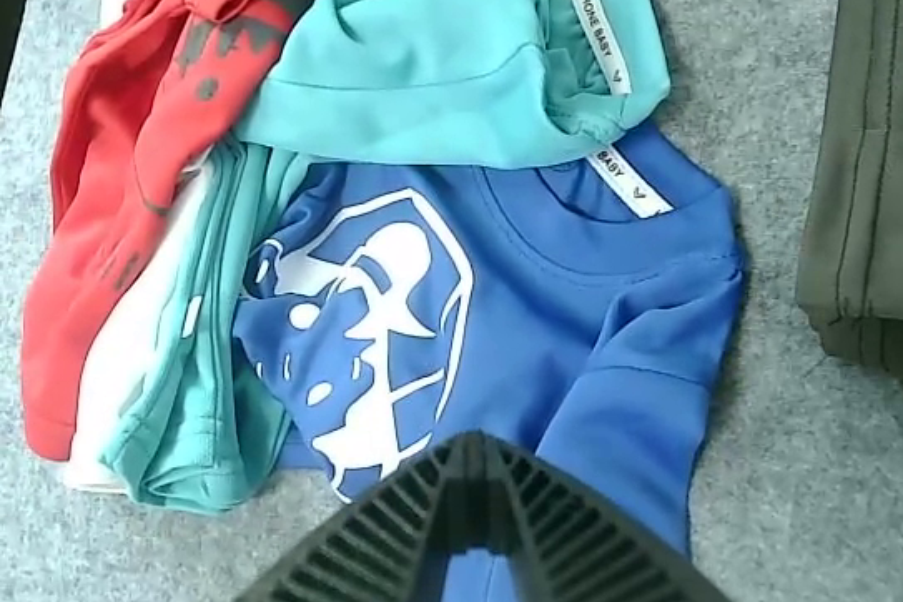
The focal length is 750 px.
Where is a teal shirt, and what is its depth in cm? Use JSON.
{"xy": [468, 62], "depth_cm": 26.6}
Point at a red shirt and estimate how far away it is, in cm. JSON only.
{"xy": [160, 82], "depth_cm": 31.0}
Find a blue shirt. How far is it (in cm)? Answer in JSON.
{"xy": [544, 308], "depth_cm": 26.8}
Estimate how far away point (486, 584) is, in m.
0.26
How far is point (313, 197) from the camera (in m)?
0.31
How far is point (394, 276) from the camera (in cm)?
29.4
